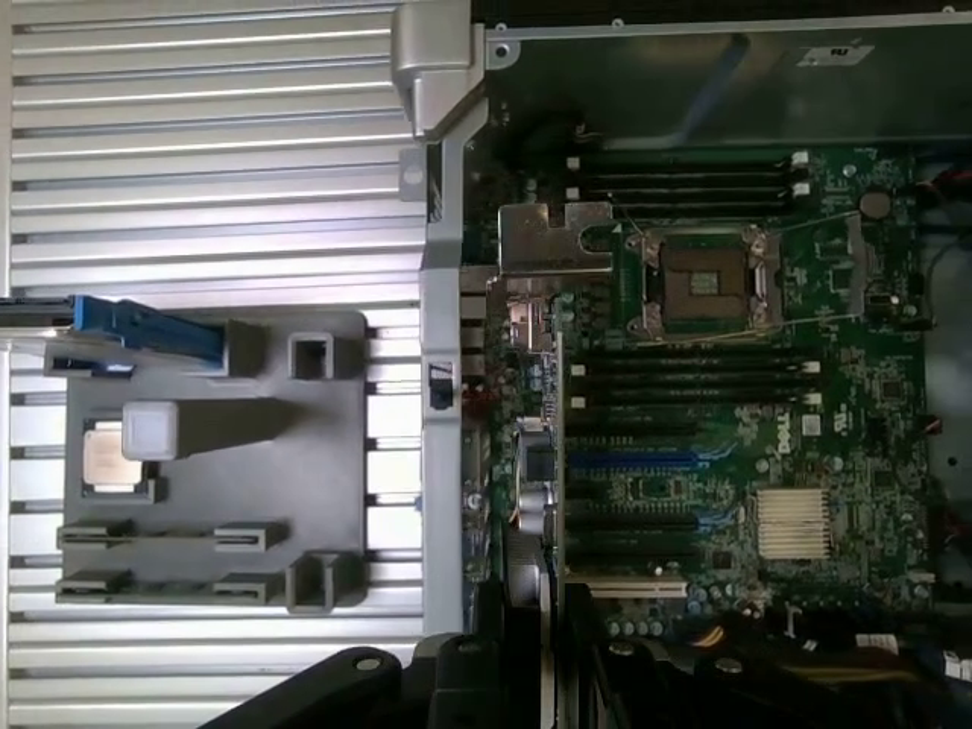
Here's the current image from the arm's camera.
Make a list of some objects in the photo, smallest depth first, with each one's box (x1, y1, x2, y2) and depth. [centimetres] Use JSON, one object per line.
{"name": "blue plastic part", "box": [73, 296, 225, 368], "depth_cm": 29.9}
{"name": "silver heatsink", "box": [756, 489, 831, 560], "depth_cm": 38.2}
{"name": "blue plastic part", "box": [696, 510, 737, 533], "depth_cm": 39.0}
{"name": "green computer motherboard", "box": [484, 147, 933, 636], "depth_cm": 39.2}
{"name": "blue plastic part", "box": [568, 451, 708, 471], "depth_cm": 39.4}

